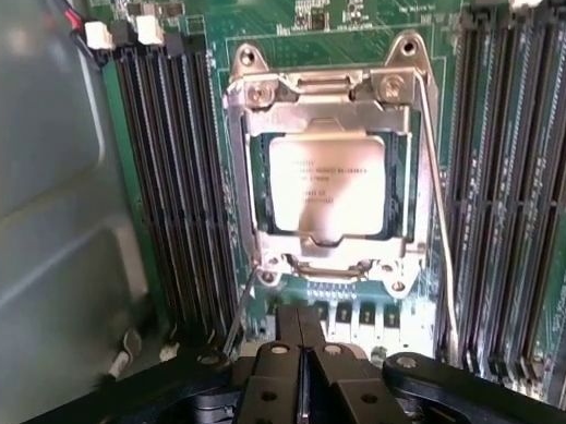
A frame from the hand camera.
[request] How far would I have to move to get from the thin socket lever at (441, 212) to the spot at (251, 234) in a straight line?
[reply] 7.7cm
[request] From where this photo was taken, how far away is the motherboard socket at (243, 125)?
[reply] 16.5cm
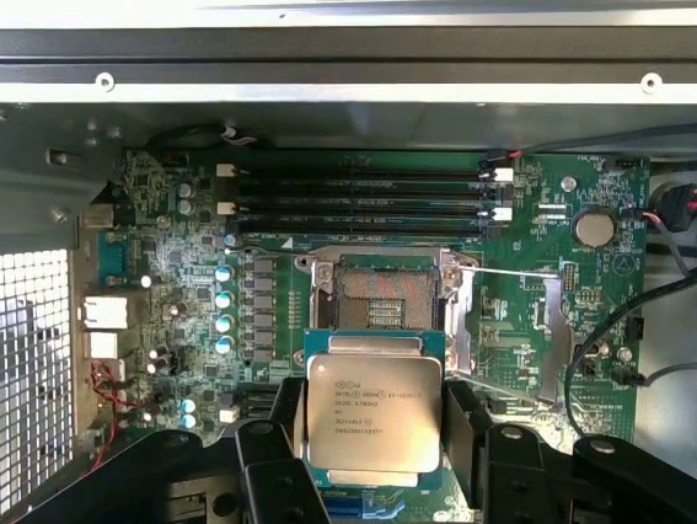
[request] How far would I have to move to get from the spot at (589, 208) to the open socket at (379, 300) in a straight line?
[reply] 12.7cm
[request] From where this photo was taken, how far away is the green motherboard at (172, 244)?
[reply] 28.4cm
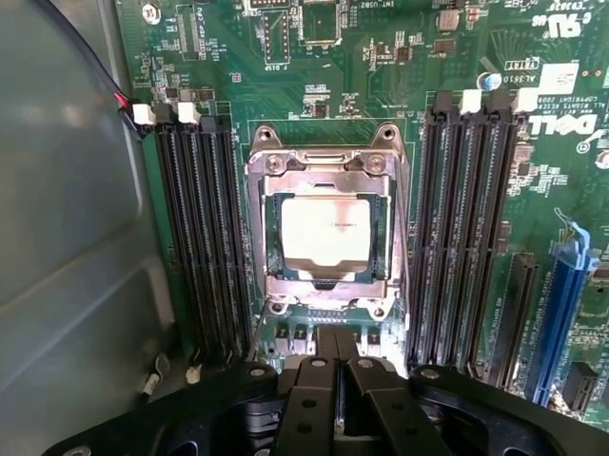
[request] How far would I have to move to get from the cpu at (325, 232) to the motherboard at (380, 76) in a straight line?
[reply] 7.4cm
[request] From where this photo was taken, how far away is the spot at (232, 243)?
[reply] 19.8cm
